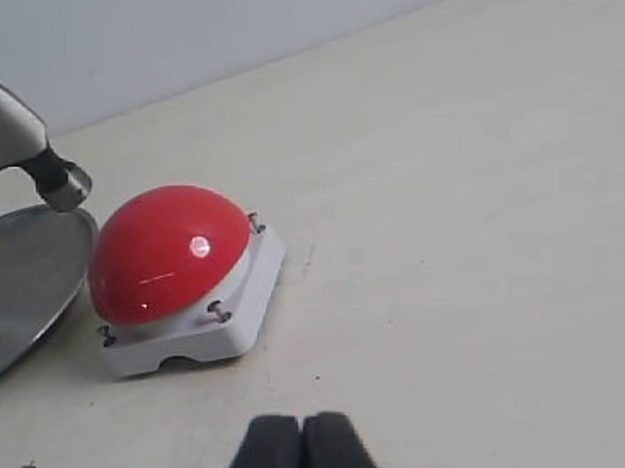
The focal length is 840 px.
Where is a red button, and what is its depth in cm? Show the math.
Location: (171, 242)
Opposite edges: (100, 314), (218, 196)
Apparent span = √((218 - 100)² + (314 - 196)²) = 167 px
True span ≈ 8.6 cm
Depth = focal length × true span / apparent span = 840 × 8.6 / 167 = 43.3 cm
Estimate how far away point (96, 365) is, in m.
0.475
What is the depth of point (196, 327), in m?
0.410
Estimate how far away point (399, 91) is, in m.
0.577
